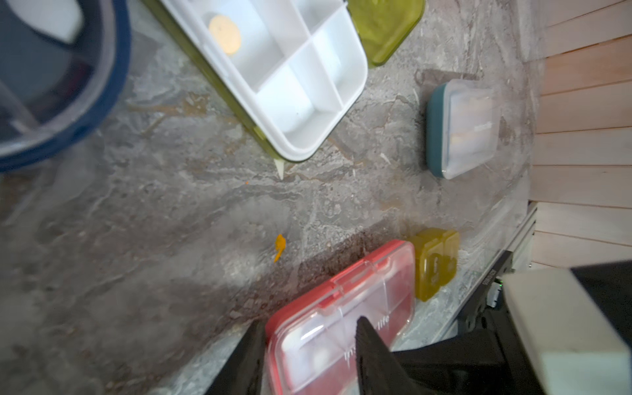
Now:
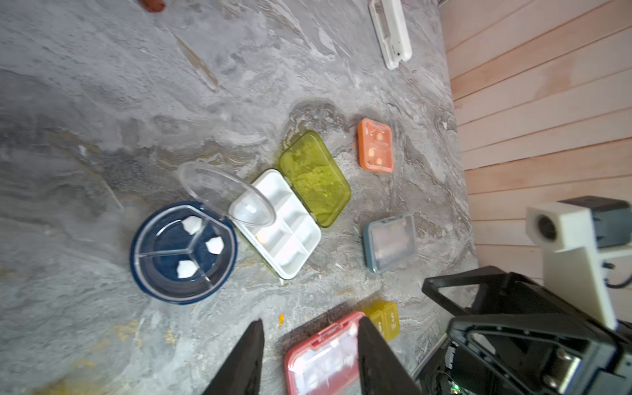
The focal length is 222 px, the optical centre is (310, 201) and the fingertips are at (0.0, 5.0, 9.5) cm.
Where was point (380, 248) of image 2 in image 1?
[455, 133]
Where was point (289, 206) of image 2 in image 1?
out of view
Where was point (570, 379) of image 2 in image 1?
out of view
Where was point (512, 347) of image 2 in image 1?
out of view
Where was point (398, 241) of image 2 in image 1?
[480, 127]
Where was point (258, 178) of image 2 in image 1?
out of view
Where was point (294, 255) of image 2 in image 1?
[308, 114]
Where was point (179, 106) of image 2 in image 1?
out of view
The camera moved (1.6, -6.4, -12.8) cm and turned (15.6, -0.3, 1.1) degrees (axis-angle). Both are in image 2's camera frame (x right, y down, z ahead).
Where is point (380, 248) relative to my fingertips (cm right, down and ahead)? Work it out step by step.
Match in image 1: (455, 133)
Lens distortion: small
With the camera's turn undone = (455, 133) rotated by (-15.6, 0.3, -1.1) degrees = (449, 193)
Parallax in x = 449 - 380 = 69 px
Pixels from centre = 449 - 310 = 139 px
Depth = (focal length * move right - pixels from centre * move ahead) / parallax = (222 * 1.6 - 139 * (-12.8)) / 69 = (355.2 - (-1779.2)) / 69 = 2134.4 / 69 = 30.9 cm
Right of the camera ~ 9.7 cm
Down from the camera ~ 6.0 cm
From the fingertips = (right, down, depth) - fingertips = (9.7, 6.0, 30.9) - (0.0, 5.0, 9.5) = (9.7, 1.0, 21.4) cm
Is that point where the fingertips would close? no
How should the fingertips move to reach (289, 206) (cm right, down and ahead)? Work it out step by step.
Match in image 1: out of view, so can't triangulate
Depth ~ 22.8 cm
Right of the camera = (x - centre x) * depth / focal length = (289 - 310) * 22.8 / 222 = -2.2 cm
Down from the camera = (y - centre y) * depth / focal length = (206 - 201) * 22.8 / 222 = 0.5 cm
From the fingertips = (right, down, depth) - fingertips = (-2.2, 0.5, 22.8) - (0.0, 5.0, 9.5) = (-2.2, -4.5, 13.3) cm
Is that point where the fingertips would close? no
